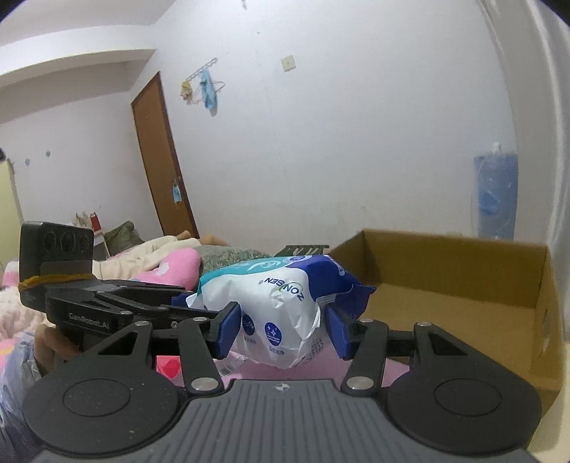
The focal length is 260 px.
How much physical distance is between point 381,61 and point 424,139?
1.323 ft

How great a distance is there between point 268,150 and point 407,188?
0.850 metres

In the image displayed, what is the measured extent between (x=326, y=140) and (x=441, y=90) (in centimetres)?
65.0

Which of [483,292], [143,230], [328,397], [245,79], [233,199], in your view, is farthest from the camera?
[143,230]

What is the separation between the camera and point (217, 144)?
1.795 m

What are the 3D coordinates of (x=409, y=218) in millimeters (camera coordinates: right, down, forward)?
(595, -108, 1171)

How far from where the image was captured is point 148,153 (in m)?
2.426

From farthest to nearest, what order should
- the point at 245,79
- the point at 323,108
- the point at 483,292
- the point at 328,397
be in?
the point at 245,79
the point at 323,108
the point at 483,292
the point at 328,397

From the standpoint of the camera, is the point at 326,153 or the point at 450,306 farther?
the point at 326,153

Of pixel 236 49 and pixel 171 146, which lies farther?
pixel 171 146

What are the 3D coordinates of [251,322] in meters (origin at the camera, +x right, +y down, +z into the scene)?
(-0.017, 0.040, 0.129)

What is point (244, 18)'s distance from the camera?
4.076 feet

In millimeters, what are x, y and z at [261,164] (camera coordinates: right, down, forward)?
(-146, -485, 1632)

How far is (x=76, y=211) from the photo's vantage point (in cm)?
204.4

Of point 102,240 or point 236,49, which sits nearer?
point 236,49

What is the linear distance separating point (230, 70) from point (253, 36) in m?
0.293

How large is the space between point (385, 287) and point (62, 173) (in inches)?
114.20

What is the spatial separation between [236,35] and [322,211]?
1294 mm

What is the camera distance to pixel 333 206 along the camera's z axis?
1.433m

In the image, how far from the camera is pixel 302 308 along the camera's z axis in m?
0.120

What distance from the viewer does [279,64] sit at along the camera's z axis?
1271mm

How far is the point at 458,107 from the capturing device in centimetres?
79.4

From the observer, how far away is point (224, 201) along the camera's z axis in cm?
197.8
